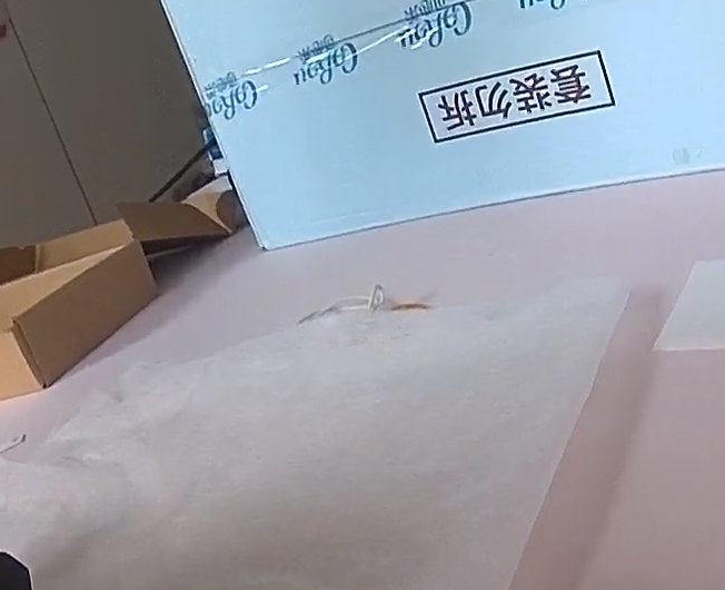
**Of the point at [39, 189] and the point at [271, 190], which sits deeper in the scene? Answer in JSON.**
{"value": "point at [39, 189]"}

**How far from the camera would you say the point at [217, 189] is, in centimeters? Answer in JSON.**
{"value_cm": 85.9}

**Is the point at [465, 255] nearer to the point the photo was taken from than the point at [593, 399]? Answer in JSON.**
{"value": false}

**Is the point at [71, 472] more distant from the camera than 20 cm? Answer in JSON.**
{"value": true}

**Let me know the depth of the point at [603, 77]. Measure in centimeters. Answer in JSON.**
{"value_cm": 50.1}

